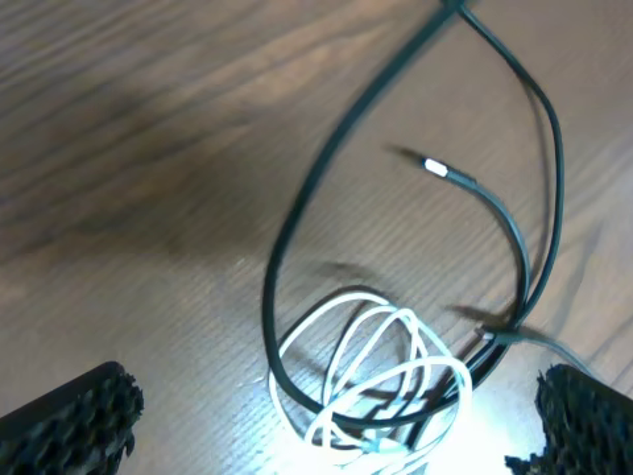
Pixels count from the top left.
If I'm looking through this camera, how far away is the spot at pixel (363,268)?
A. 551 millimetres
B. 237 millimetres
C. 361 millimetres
B

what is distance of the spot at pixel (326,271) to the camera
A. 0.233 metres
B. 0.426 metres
A

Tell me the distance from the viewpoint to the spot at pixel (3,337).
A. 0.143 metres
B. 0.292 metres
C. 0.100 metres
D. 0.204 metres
D

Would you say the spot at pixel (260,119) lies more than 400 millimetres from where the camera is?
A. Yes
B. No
B

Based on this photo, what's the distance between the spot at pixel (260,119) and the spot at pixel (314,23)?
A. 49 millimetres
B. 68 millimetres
B

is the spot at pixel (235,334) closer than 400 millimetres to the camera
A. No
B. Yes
B

